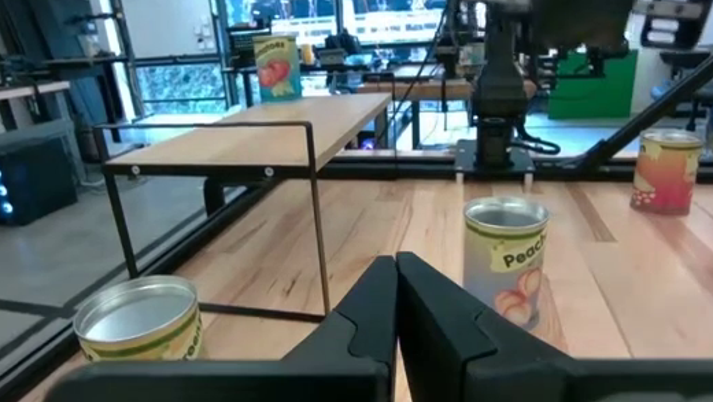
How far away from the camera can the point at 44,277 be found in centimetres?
218.8

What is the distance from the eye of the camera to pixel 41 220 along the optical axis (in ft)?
9.538

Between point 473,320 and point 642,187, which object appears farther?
point 642,187

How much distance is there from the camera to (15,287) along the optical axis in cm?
210.1

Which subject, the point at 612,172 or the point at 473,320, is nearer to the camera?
the point at 473,320

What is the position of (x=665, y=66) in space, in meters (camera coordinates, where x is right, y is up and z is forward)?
(3.102, 1.350, 4.435)

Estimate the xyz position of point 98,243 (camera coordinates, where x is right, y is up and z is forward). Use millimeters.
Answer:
(-1478, -242, 2508)

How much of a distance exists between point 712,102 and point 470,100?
108.44 inches

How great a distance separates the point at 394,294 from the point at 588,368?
4.8 centimetres

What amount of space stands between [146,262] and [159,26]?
4782 millimetres

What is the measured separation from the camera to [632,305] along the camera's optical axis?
40.3 centimetres

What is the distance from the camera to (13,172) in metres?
2.729

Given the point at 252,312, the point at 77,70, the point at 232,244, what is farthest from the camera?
the point at 77,70

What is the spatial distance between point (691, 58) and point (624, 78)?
2.055 feet

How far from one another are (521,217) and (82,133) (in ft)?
13.284

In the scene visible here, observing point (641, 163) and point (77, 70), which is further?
point (77, 70)

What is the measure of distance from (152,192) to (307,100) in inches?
115.37

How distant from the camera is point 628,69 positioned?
4378 mm

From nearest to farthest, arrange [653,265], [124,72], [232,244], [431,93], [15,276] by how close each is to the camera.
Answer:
1. [653,265]
2. [232,244]
3. [431,93]
4. [15,276]
5. [124,72]

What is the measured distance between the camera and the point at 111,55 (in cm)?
393.2

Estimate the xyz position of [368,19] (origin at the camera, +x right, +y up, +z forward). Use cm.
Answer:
(10.6, 166.6, 406.1)

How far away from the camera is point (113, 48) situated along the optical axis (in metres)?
4.097

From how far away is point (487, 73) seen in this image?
0.681m
